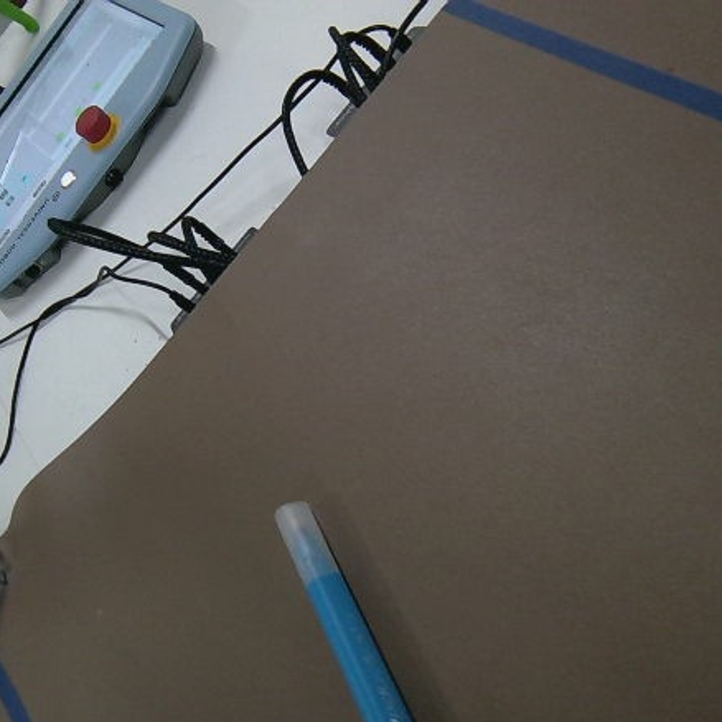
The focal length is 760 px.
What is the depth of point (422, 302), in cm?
33.2
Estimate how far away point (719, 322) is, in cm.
26.5
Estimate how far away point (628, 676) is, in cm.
24.1
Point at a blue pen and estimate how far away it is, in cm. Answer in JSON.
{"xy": [388, 721], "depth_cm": 26.3}
